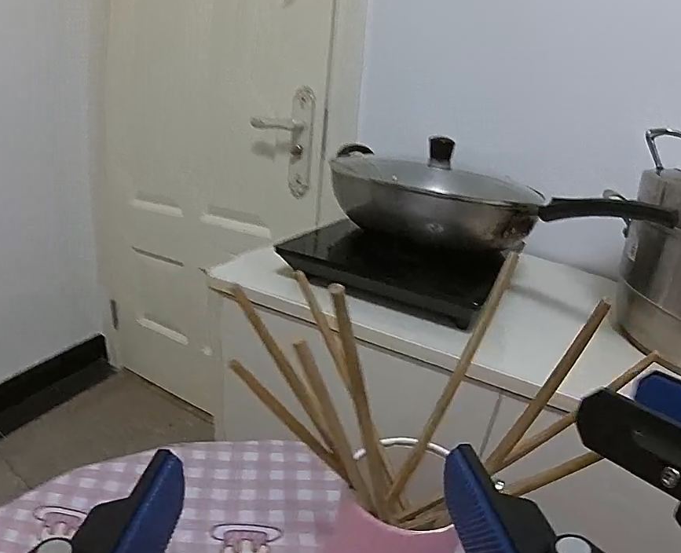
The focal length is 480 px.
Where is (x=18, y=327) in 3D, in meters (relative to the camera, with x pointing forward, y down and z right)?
(1.372, 0.143, -1.078)

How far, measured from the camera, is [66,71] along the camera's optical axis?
129.3cm

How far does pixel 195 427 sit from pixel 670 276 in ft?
4.512

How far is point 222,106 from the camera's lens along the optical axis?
3.780 ft

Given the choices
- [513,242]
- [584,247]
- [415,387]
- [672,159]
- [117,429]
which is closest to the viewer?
[415,387]

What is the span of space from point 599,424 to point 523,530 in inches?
2.13

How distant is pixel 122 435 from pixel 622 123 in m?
1.545

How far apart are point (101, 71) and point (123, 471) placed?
139.6 cm

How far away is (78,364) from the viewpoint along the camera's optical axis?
1.619 m

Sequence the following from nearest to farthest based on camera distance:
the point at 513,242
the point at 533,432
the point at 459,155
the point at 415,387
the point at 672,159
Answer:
the point at 533,432, the point at 415,387, the point at 513,242, the point at 672,159, the point at 459,155

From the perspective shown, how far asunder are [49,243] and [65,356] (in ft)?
1.407

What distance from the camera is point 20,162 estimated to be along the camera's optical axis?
4.103 ft

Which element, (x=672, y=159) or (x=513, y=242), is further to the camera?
(x=672, y=159)

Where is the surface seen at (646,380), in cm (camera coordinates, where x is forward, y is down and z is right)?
(14.8, 3.4, 11.1)

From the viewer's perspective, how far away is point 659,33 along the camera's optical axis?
651mm

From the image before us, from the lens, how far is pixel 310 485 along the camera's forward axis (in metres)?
0.386

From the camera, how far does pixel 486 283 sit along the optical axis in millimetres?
597

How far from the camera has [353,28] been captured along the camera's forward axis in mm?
931

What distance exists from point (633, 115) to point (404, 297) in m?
0.578

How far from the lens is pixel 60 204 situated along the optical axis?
55.95 inches

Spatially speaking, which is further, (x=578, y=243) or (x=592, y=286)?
(x=578, y=243)

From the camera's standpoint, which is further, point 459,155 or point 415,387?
point 459,155

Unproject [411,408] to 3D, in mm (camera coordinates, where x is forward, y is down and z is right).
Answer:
(531, 147, 81)
